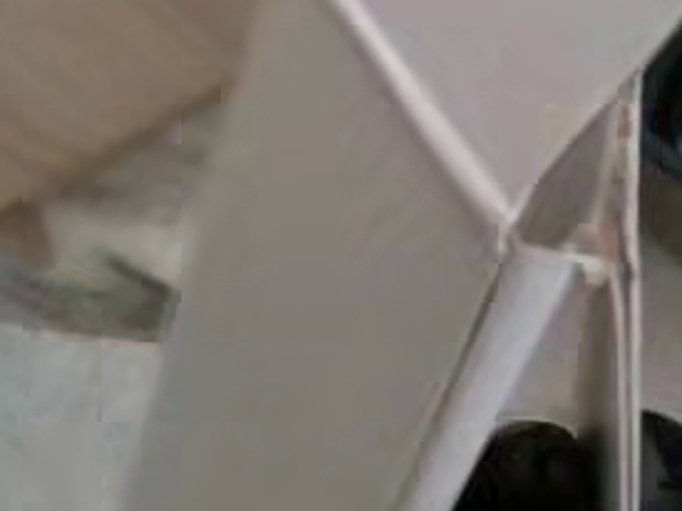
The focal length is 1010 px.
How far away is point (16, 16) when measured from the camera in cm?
58.9

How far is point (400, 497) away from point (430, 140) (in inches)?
0.94

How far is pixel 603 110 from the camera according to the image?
0.201 ft

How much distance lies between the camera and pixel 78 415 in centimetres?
82.1

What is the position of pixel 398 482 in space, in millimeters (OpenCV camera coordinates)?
(4, 14, 63)

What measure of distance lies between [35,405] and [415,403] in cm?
82.1

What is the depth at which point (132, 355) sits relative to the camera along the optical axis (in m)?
0.81

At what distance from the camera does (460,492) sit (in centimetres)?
6.5

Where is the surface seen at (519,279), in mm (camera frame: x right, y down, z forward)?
(10, 1, 57)

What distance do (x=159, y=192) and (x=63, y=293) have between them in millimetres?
115

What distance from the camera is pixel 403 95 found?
2.85 inches

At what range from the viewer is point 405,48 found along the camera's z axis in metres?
0.07

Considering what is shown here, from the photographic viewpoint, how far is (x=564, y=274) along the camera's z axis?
0.06 m

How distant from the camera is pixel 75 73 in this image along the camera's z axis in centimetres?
65.5

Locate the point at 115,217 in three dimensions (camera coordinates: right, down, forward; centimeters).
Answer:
(-17.4, -2.7, 83.3)
